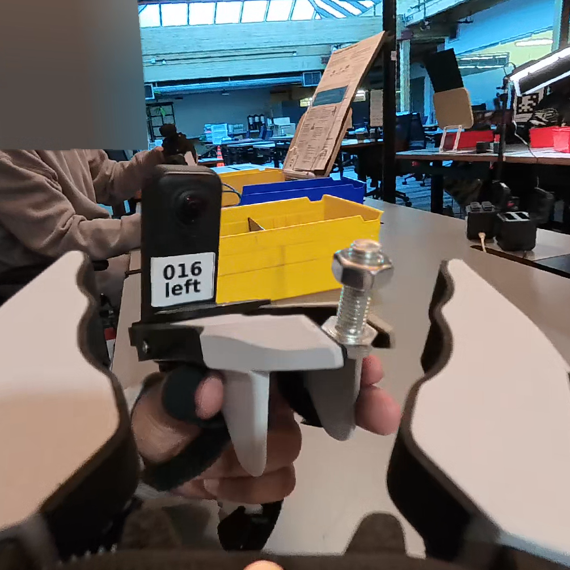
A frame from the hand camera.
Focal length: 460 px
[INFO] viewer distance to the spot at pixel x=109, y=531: 258 millimetres
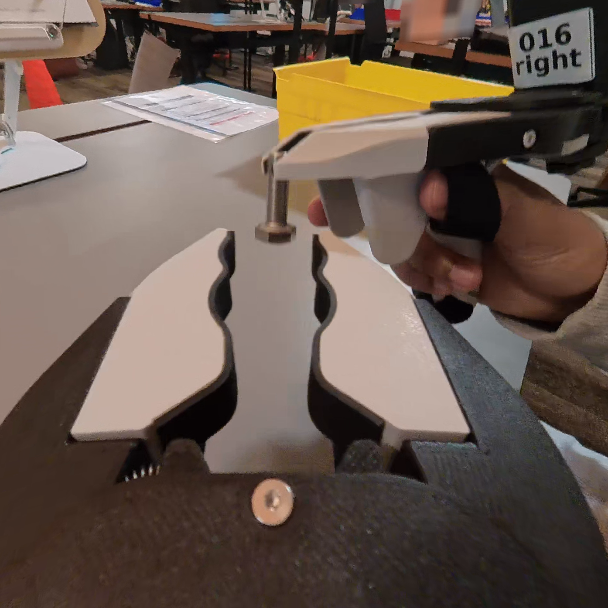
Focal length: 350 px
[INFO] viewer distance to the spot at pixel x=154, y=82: 2285 millimetres
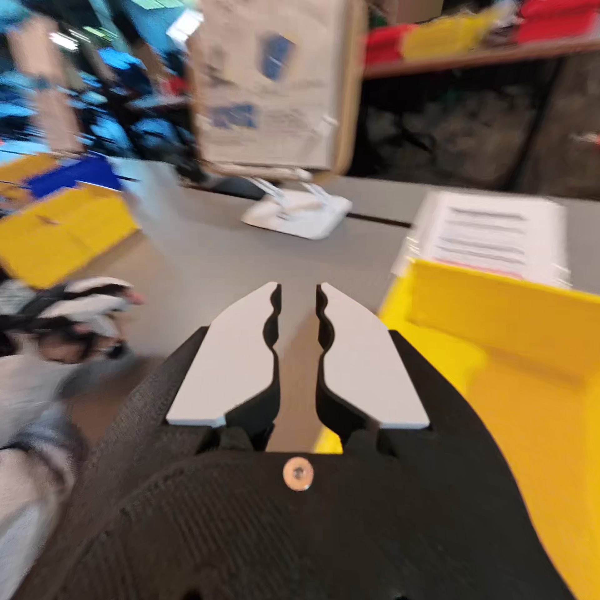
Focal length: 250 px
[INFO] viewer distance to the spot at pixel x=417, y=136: 2386 millimetres
